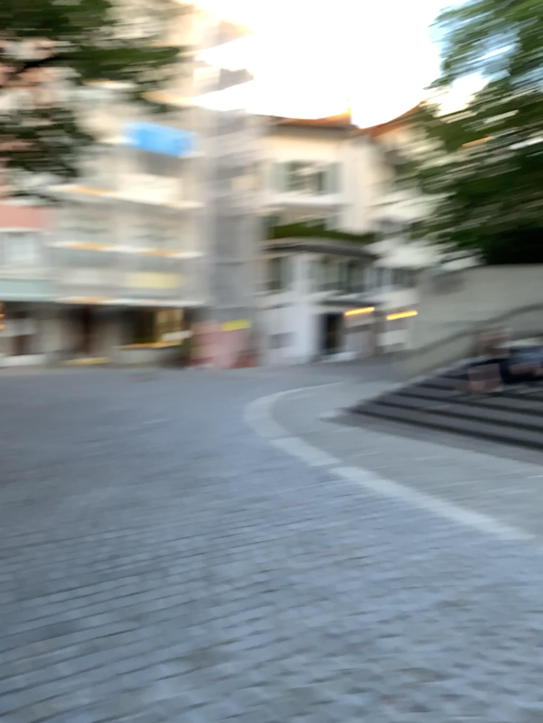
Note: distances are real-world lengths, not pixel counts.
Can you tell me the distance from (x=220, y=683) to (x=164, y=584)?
1.07 meters

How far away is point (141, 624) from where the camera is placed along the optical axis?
299 cm

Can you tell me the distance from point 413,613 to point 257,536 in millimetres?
1396

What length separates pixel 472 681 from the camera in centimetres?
261

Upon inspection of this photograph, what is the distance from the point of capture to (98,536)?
4.24 meters

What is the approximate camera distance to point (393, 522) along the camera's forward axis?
4809mm

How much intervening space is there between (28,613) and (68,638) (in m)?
0.39

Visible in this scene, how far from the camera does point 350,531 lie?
4555mm

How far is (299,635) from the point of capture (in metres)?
2.93

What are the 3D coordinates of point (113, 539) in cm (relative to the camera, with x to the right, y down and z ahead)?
(-109, 129, 420)

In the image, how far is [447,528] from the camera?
188 inches

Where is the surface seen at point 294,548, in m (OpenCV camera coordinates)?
(0.16, 1.33, 4.15)

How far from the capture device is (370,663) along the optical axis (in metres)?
2.70

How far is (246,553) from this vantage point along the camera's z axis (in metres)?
4.02

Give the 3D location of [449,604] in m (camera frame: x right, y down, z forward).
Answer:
(1.00, 1.40, 3.38)
